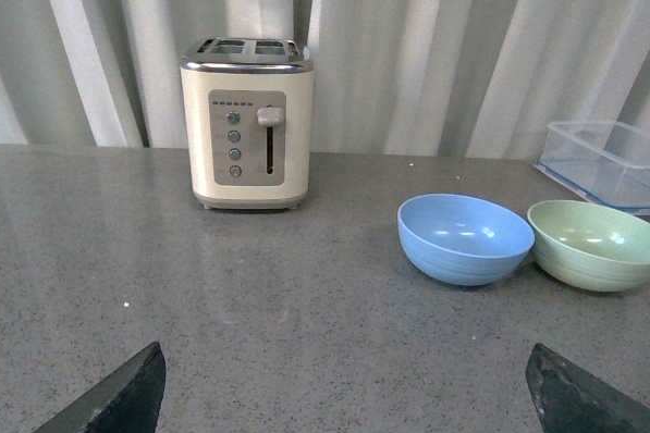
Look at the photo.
(1) Operator question: how far should I jog the arm left/right and up/down to center on the cream two-slot toaster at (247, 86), in inches?
Solution: 2.6 in left and 0.2 in up
(2) Along the gripper's forward direction, how far do the fingertips have left to the cream two-slot toaster, in inches?
Solution: 16.5 in
